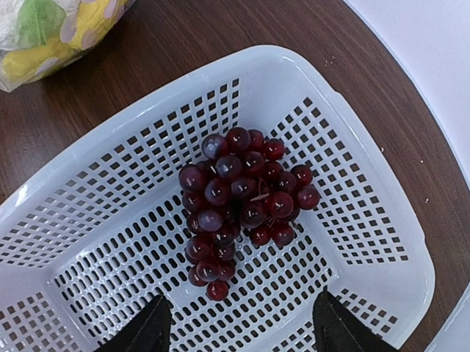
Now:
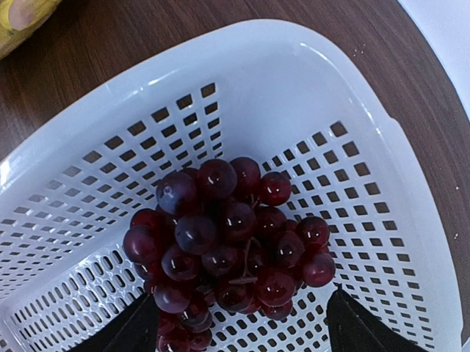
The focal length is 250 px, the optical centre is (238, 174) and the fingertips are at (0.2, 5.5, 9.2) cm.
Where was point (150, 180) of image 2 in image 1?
[193, 144]
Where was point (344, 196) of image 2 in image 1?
[317, 145]
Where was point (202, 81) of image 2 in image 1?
[234, 76]
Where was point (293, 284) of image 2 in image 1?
[291, 201]
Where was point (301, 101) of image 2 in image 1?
[285, 89]
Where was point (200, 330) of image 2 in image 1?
[227, 258]
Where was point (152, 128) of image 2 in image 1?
[205, 103]
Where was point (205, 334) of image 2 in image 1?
[230, 264]
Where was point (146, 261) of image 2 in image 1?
[195, 190]
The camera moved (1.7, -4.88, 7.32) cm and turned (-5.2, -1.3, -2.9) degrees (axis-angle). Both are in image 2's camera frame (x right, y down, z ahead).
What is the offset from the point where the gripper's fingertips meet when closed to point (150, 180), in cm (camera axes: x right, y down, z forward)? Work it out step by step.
Match in image 1: (193, 144)
Lens distortion: small
With the camera's turn undone = (193, 144) rotated by (5.2, 1.3, 2.9) degrees = (200, 119)
Disparity in y = 119 - 180 = -61 px
Pixels from centre = 119 - 174 = -55 px
Depth = (focal length * move down - pixels from centre * move ahead) / disparity = (250 * (-4.88) - (-55) * 7.32) / (-61) = (-1220 - (-402.6)) / (-61) = -817.4 / (-61) = 13.4 cm
Right of the camera ~ -5.0 cm
Down from the camera ~ 0.4 cm
Offset = (right, down, depth) - fingertips = (-5.0, 0.4, 13.4) - (0.2, 5.5, 9.2) = (-5.2, -5.1, 4.2) cm
Between the fingers? no
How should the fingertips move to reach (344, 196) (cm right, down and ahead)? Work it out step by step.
Match in image 1: (317, 145)
Lens distortion: small
With the camera's turn undone = (317, 145) rotated by (5.2, 1.3, 2.9) degrees = (326, 126)
Disparity in y = 126 - 196 = -70 px
Pixels from centre = 126 - 174 = -48 px
Depth = (focal length * move down - pixels from centre * move ahead) / disparity = (250 * (-4.88) - (-48) * 7.32) / (-70) = (-1220 - (-351.36)) / (-70) = -868.64 / (-70) = 12.4 cm
Right of the camera ~ 5.6 cm
Down from the camera ~ 1.2 cm
Offset = (right, down, depth) - fingertips = (5.6, 1.2, 12.4) - (0.2, 5.5, 9.2) = (5.4, -4.3, 3.2) cm
Between the fingers? no
